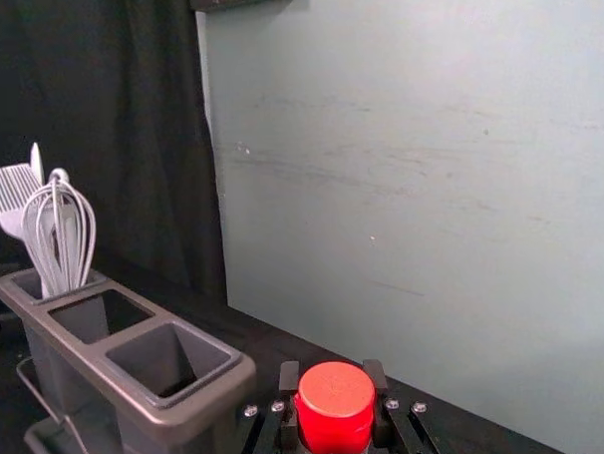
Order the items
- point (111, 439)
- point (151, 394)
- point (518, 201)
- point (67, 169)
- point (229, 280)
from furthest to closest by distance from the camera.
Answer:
point (229, 280)
point (67, 169)
point (518, 201)
point (111, 439)
point (151, 394)

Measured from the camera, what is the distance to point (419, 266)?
28.05 inches

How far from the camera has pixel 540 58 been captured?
524mm

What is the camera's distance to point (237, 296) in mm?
1058

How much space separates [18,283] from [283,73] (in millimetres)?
616

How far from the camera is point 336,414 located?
12.0cm

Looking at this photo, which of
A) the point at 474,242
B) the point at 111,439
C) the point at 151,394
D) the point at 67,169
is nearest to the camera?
the point at 151,394

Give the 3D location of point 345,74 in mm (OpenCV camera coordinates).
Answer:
(78, -272, 700)

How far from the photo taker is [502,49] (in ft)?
1.79

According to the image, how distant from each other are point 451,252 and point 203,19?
70.9cm

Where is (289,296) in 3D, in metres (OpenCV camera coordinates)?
(-0.029, 0.166, 0.935)

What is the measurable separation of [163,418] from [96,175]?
31.55 inches

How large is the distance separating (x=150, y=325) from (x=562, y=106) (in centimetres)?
57.3

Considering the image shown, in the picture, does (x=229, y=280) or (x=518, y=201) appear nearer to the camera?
(x=518, y=201)

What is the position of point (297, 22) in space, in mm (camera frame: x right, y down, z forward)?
(-8, -380, 728)

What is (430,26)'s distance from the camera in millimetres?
595

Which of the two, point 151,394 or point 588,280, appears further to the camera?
point 588,280

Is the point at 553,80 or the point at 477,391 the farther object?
the point at 477,391

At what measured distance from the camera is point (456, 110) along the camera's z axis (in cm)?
60.5

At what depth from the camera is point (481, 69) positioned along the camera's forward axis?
1.869ft

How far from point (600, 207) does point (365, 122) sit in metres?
0.38

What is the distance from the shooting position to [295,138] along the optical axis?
80.3 centimetres

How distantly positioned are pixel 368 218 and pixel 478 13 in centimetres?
36.9
